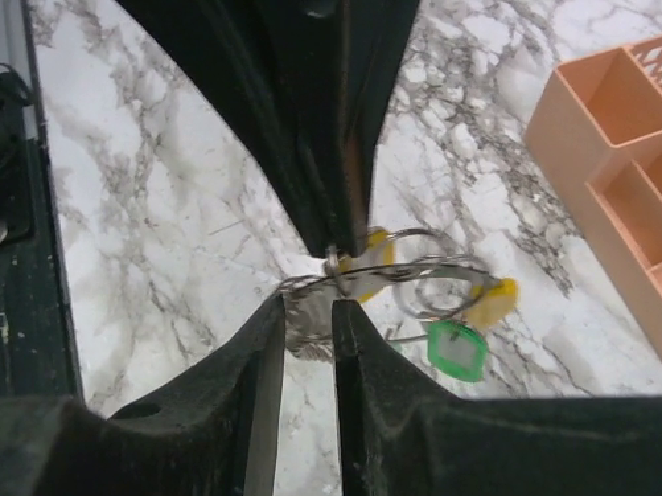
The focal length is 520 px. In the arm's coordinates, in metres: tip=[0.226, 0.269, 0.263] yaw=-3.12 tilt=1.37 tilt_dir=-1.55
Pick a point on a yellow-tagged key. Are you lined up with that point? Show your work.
Yellow-tagged key: pixel (378, 253)
Where the gripper would land if lowered vertically: (324, 433)
Error right in the picture ≈ 0.021 m
Error up in the picture ≈ 0.019 m
Picture right, in the arm's axes = (cos(yaw), sin(yaw)) = (cos(-3.12), sin(-3.12)) = (-1.000, -0.022)
Picture up, in the arm's axes = (-sin(yaw), cos(yaw)) = (0.022, -1.000)
Move = error right × picture right + error up × picture up = 0.021 × (-1.000, -0.022) + 0.019 × (0.022, -1.000) = (-0.021, -0.019) m
New position = tip + move = (0.226, 0.269) + (-0.021, -0.019) = (0.205, 0.250) m
Length of the move = √((-0.021)² + (-0.019)²) = 0.028 m
Lined up (within 0.02 m)? 0.028 ≥ 0.02, so no
